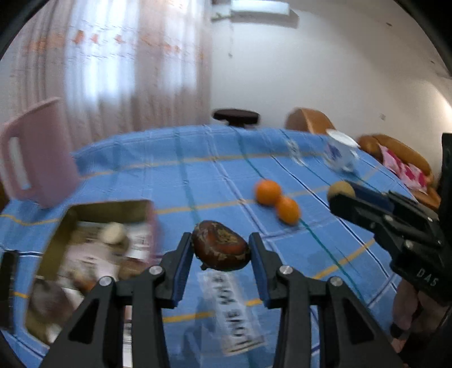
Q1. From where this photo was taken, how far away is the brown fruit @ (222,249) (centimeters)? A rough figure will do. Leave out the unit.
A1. 10

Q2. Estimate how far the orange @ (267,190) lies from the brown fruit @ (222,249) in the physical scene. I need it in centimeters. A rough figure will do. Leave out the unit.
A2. 19

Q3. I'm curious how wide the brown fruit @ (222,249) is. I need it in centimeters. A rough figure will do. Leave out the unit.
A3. 4

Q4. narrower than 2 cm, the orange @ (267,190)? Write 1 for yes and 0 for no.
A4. 0

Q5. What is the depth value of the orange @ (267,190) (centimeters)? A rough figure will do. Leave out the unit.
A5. 27

